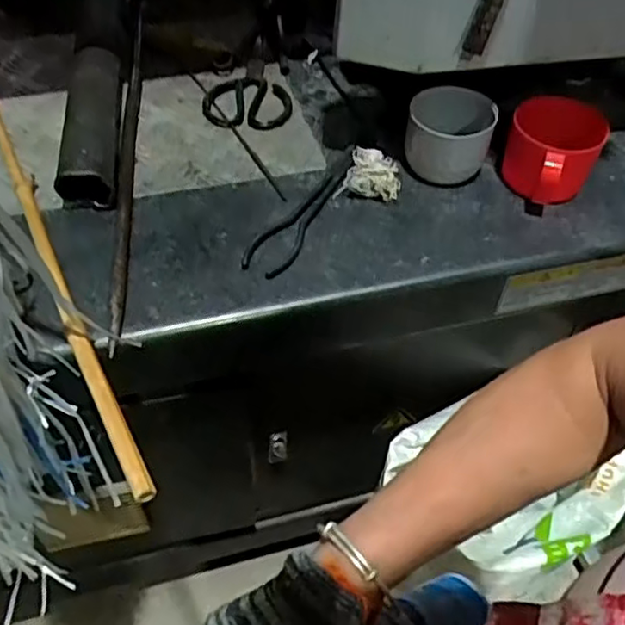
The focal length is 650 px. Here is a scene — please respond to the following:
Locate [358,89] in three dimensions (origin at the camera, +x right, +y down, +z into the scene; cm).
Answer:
(7.0, -33.9, 98.9)

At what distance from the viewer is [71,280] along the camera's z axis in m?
0.685

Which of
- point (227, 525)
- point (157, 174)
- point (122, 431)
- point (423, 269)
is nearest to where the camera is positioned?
point (122, 431)

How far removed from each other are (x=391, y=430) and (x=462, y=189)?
428 millimetres

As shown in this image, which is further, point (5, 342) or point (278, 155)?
point (278, 155)

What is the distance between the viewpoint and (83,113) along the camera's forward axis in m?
0.784

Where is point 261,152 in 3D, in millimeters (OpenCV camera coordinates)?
(-68, -211, 857)

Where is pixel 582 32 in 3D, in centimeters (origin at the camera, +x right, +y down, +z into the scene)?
(29.4, -30.5, 70.7)

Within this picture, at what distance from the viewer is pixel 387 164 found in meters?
0.808

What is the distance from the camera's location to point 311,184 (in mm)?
820

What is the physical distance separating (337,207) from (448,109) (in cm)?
23.1

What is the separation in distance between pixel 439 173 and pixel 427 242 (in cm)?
14.3

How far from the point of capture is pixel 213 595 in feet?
4.388

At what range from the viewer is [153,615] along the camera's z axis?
1289 mm

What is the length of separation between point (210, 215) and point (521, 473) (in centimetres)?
51.7

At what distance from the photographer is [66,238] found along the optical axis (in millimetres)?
727

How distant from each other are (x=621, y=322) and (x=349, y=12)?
19.18 inches

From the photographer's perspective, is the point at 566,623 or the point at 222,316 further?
the point at 222,316

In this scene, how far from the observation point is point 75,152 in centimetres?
74.7

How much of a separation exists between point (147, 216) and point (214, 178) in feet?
0.343

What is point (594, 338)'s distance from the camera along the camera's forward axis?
1.207ft

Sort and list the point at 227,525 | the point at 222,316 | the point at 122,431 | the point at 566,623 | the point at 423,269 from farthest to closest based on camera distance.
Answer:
the point at 227,525 → the point at 423,269 → the point at 222,316 → the point at 122,431 → the point at 566,623

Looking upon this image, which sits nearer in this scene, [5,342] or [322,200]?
[5,342]
